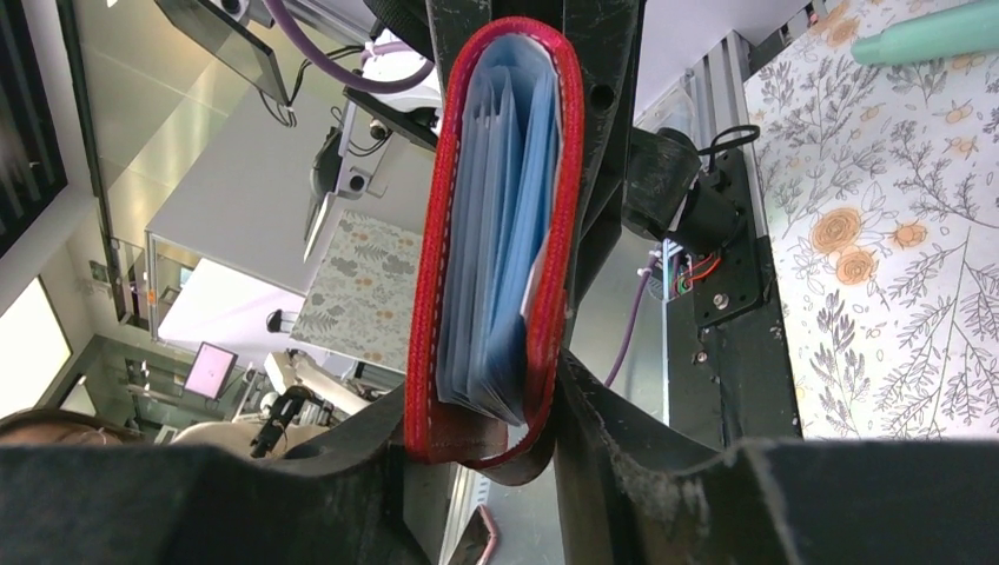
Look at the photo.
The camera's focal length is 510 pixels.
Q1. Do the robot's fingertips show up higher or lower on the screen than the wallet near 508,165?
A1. lower

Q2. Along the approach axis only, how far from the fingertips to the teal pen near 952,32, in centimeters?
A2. roughly 28.3 centimeters

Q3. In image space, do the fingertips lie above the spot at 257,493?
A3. yes

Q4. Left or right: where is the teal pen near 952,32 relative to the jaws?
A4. right

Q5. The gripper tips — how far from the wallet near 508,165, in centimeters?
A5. roughly 7.0 centimeters

